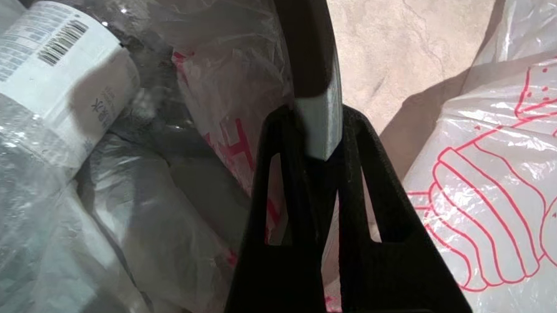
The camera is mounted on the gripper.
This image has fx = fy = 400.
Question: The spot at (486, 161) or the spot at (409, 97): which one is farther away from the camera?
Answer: the spot at (409, 97)

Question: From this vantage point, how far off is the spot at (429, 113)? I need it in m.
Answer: 0.421 metres

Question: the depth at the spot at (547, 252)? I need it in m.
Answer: 0.368 metres

